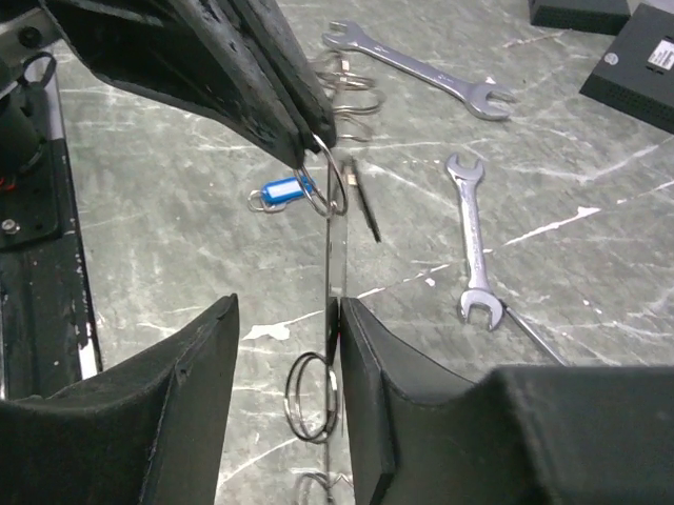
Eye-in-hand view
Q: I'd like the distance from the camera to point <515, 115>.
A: ~47.4cm
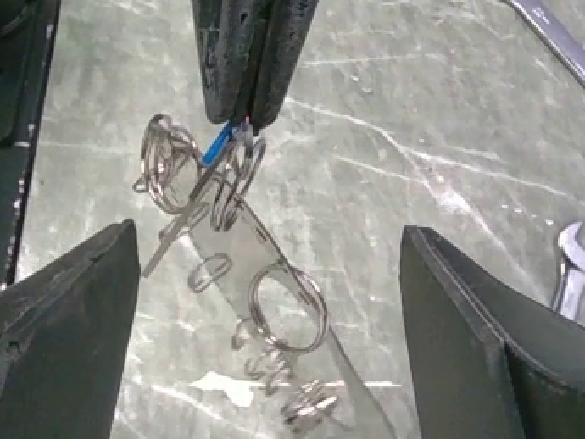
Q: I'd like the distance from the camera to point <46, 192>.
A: ~44.2cm
